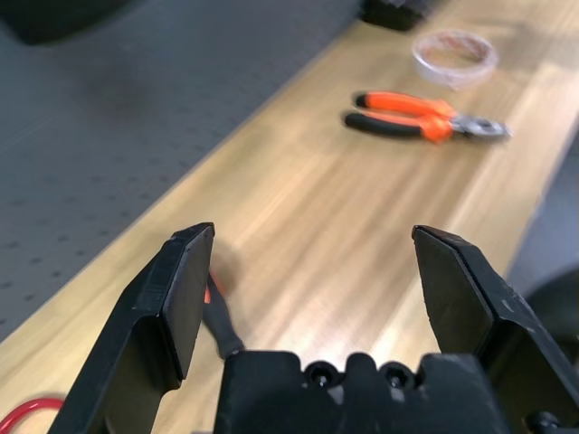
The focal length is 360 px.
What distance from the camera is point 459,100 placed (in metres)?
0.376

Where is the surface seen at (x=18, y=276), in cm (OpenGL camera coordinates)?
(-19.7, -4.3, -26.1)

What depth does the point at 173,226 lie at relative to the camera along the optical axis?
12.71 inches

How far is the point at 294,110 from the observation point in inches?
15.51

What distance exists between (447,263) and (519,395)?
0.114 ft

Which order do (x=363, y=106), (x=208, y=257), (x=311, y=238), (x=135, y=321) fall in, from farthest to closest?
1. (x=363, y=106)
2. (x=311, y=238)
3. (x=208, y=257)
4. (x=135, y=321)

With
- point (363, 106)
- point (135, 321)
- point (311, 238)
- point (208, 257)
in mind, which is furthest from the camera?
point (363, 106)

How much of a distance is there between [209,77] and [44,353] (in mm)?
259

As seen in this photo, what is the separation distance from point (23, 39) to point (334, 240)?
229 millimetres

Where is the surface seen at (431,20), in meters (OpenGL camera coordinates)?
(0.188, 0.259, -0.466)

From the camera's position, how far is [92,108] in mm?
250

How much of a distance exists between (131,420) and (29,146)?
22.2cm

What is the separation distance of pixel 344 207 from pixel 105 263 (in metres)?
0.212

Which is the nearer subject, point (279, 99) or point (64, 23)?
point (64, 23)

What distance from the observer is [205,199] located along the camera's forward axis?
13.26 inches

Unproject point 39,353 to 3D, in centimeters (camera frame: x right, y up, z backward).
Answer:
(-18.6, -10.2, -26.6)

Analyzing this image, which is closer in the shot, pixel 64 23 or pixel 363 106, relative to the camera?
pixel 64 23

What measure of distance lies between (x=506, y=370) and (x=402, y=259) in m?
0.207

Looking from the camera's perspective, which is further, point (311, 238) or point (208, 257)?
point (311, 238)

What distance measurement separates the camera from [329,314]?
262 millimetres

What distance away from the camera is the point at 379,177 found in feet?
1.083

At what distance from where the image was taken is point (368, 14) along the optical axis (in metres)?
0.477

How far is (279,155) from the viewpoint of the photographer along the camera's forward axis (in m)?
0.360
